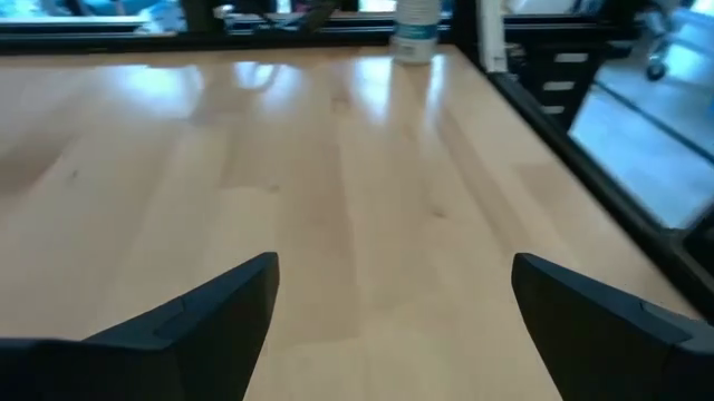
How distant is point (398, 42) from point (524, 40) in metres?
0.21

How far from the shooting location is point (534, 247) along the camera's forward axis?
236mm

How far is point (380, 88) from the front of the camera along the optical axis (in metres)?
0.41

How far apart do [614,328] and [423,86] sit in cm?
38.6

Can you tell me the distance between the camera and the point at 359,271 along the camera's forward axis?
21.9cm

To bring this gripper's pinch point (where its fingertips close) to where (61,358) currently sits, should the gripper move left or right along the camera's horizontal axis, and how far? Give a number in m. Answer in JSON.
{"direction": "left", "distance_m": 0.043}

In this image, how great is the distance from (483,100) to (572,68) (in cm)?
26.9

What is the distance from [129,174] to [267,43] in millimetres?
292

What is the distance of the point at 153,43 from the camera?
47.7 centimetres

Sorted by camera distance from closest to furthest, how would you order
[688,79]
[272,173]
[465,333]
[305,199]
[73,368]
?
[73,368], [465,333], [305,199], [272,173], [688,79]

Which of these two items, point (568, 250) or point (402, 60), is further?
point (402, 60)

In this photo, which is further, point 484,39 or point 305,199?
point 484,39

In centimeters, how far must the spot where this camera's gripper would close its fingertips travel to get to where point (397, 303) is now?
10.1

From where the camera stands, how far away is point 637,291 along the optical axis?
21.2 cm

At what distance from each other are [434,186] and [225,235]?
0.16 metres

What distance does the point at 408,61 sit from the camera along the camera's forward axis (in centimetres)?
46.0

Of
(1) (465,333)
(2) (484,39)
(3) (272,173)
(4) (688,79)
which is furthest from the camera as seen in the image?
(4) (688,79)

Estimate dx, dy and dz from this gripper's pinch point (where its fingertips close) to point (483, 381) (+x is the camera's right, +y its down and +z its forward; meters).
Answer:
(0.049, 0.066, 0.063)

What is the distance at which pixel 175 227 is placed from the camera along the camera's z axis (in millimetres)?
243

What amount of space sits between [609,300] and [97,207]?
30.2cm

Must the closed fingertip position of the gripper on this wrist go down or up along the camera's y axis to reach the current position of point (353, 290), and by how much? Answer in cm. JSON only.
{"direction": "down", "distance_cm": 3.1}

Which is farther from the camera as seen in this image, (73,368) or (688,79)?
(688,79)

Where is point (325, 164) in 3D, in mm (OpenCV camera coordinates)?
(-29, -33, 299)

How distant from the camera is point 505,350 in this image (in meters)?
0.18

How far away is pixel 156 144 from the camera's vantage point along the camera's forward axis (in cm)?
31.7

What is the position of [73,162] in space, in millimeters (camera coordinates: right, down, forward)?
(-237, -35, 295)

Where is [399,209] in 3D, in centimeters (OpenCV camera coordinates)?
(2.8, 0.4, 26.0)
